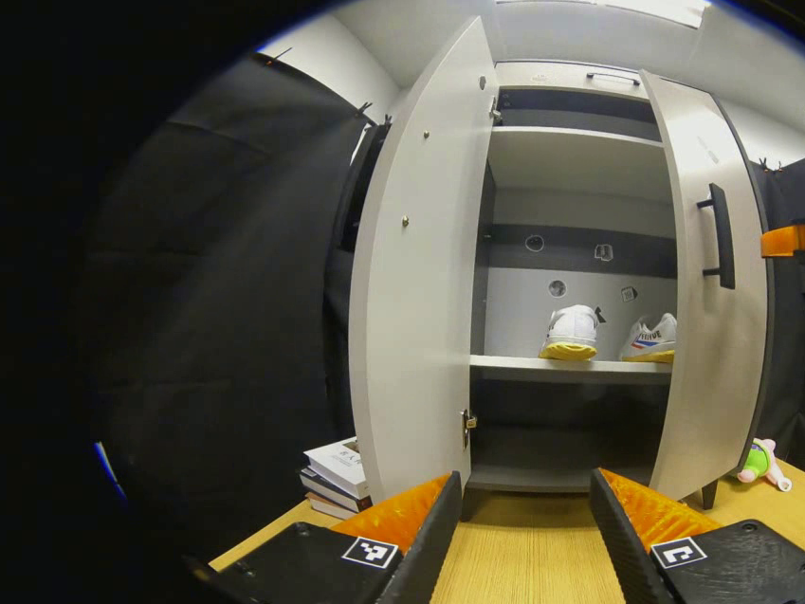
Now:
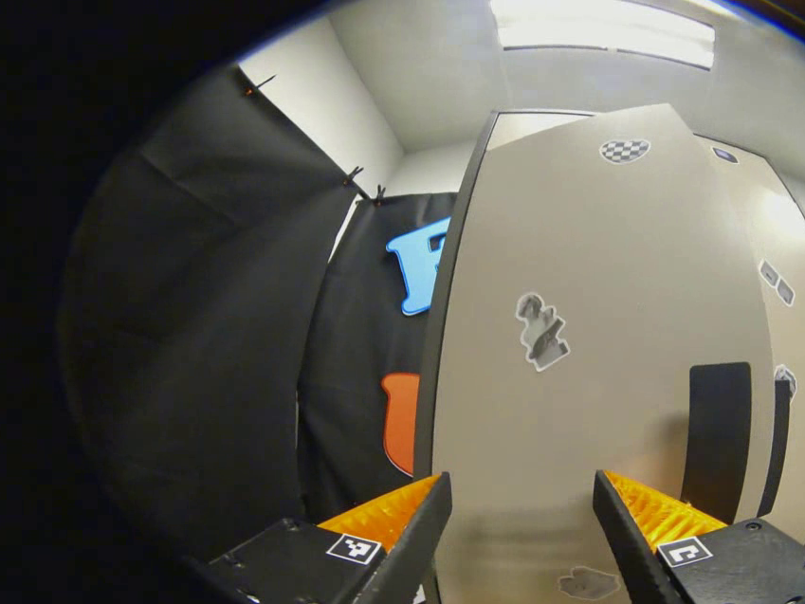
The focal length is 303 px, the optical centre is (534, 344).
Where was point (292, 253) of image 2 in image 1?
[317, 171]
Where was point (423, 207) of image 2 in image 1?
hidden
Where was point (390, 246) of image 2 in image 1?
hidden
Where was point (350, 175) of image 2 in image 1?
[360, 109]
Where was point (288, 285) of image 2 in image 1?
[315, 195]
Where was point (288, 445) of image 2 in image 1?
[314, 327]
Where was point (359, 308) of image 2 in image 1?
hidden
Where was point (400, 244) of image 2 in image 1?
hidden
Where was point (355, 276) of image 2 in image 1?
hidden
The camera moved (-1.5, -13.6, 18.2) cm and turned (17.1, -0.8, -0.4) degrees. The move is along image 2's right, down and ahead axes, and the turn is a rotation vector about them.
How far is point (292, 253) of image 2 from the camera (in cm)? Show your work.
In image 1: (317, 171)
Lens distortion: too large to triangulate
Depth by eye ≈ 58.4 cm
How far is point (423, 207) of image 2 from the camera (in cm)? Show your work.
In image 1: hidden, so can't triangulate
Depth by eye ≈ 91.2 cm
